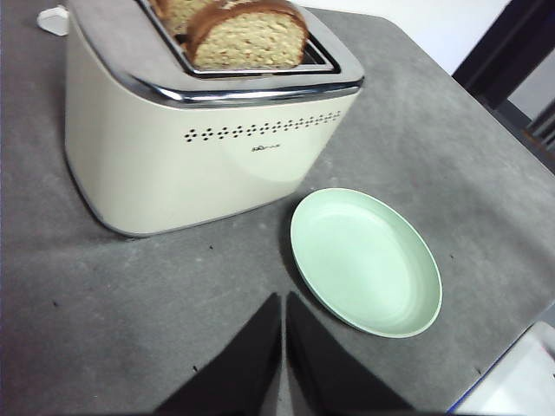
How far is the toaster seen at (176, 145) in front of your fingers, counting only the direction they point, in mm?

about 183mm

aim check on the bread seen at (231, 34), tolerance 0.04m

no

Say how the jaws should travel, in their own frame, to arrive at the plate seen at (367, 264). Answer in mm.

right by 102mm / down by 166mm / forward by 328mm

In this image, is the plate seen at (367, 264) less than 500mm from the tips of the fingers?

yes

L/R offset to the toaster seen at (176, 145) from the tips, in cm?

left by 8cm

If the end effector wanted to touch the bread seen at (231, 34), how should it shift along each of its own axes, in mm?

left by 39mm / up by 89mm / forward by 210mm

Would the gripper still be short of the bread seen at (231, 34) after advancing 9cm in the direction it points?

yes

